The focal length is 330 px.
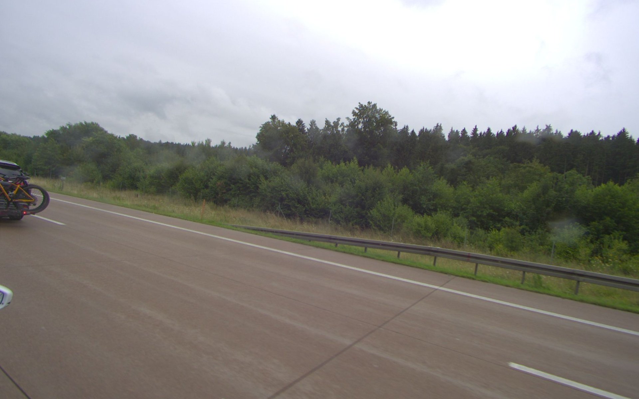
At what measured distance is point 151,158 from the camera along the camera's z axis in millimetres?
67899

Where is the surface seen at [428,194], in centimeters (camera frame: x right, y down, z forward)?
(1120, -138, 3417)

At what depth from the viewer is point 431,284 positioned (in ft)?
27.2

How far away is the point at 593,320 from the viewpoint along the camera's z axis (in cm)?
675

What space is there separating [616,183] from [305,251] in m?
29.0

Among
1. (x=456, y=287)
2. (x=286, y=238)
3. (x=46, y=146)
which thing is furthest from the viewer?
(x=46, y=146)

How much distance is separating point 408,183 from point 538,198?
11464mm

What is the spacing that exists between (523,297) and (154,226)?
1231 cm

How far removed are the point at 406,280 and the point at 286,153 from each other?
72958 mm

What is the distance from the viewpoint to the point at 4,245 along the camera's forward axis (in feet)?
21.1

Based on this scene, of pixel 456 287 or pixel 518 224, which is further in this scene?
pixel 518 224

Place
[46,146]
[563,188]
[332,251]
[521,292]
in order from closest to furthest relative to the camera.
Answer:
[521,292], [332,251], [563,188], [46,146]

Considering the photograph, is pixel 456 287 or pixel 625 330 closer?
pixel 625 330

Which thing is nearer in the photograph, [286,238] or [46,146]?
[286,238]

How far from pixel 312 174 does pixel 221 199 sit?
38.1 feet

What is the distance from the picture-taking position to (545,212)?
27.8m

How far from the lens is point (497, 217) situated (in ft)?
102

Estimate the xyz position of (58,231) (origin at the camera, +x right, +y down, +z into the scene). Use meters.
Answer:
(-6.95, 0.59, 8.68)

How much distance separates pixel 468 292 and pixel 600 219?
31153 millimetres

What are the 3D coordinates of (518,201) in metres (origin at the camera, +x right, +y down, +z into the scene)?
(19.08, -0.63, 31.80)

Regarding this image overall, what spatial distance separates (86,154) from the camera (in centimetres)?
6031

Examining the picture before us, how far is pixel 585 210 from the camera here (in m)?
27.3

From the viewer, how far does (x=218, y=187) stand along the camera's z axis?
1438 inches
